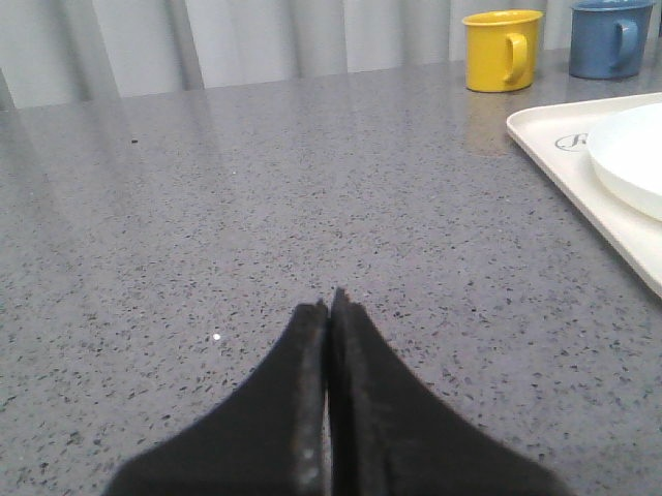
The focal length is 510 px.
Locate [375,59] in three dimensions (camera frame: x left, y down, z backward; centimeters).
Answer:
(-5.9, -22.4, -68.8)

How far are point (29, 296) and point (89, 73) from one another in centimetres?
52.8

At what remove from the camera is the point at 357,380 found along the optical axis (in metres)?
0.084

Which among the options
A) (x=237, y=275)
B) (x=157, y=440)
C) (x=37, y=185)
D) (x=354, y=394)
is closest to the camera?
(x=354, y=394)

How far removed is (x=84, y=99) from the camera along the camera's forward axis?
725 millimetres

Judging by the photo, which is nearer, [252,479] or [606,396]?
[252,479]

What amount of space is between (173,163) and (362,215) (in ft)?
0.691

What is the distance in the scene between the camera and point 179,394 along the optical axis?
200 mm

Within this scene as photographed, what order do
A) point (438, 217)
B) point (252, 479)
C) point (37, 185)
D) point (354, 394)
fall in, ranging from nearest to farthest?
point (252, 479), point (354, 394), point (438, 217), point (37, 185)

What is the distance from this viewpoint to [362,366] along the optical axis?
0.088 m

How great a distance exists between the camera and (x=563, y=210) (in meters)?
0.294

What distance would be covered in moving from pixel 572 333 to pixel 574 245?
0.070 meters

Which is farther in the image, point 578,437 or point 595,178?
point 595,178

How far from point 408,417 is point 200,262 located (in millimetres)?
233

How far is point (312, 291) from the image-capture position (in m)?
0.250

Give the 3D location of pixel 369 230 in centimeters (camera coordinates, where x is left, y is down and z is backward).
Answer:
(-2.2, 0.3, -29.7)

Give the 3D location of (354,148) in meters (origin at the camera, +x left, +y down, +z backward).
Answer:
(-0.019, -0.065, -0.429)

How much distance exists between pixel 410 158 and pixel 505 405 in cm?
24.3

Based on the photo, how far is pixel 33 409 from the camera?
202 millimetres

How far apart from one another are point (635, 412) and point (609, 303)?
0.195 feet

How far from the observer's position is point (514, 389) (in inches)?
7.23

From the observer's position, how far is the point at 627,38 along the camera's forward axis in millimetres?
480

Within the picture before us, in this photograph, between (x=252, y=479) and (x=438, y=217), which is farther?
(x=438, y=217)
